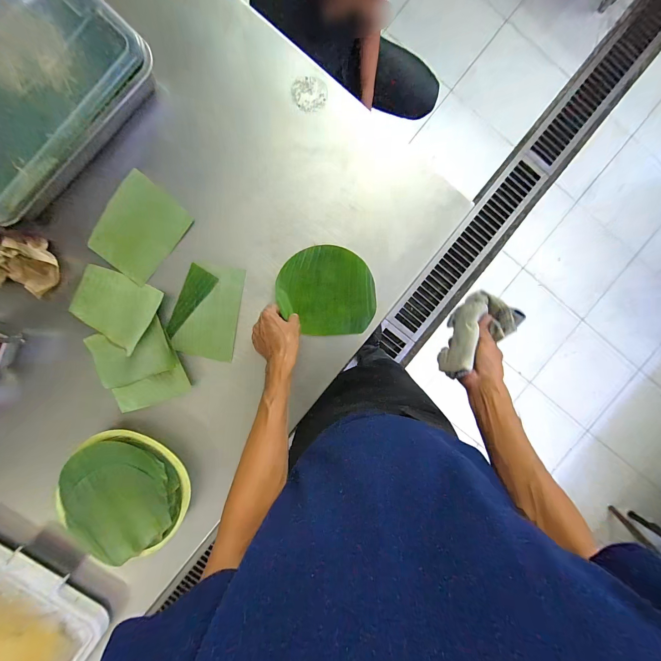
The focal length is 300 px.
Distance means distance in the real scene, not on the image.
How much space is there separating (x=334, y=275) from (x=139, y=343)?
39.6 centimetres

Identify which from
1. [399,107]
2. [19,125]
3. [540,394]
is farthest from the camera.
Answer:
[540,394]

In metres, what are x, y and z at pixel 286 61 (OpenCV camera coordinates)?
(-0.081, -0.496, 0.546)

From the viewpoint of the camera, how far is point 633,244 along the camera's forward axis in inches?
57.72

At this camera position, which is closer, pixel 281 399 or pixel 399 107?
pixel 281 399

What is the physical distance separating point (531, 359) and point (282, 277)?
69.83 inches

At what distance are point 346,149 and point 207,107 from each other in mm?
277

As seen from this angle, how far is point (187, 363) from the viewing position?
0.58 meters

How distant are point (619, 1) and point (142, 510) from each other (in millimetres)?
2809

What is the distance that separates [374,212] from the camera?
563 millimetres

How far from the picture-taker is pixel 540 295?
64.09 inches

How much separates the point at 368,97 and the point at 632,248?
1479 mm

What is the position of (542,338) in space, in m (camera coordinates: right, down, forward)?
(1.215, 0.043, 1.697)

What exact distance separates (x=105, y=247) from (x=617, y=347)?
2.22m

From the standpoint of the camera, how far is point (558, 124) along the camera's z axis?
1.51 m

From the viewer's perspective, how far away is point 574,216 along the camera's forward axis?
151.3cm

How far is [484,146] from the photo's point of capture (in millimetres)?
1450

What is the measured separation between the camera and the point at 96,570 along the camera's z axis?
24.48 inches

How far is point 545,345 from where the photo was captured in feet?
5.55

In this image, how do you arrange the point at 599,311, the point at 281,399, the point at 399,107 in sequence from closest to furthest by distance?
the point at 281,399 < the point at 399,107 < the point at 599,311

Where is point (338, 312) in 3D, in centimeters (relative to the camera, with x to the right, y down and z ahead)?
(1.5, -3.6, 57.6)

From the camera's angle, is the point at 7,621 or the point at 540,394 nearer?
the point at 7,621

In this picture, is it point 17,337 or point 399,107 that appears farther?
point 399,107
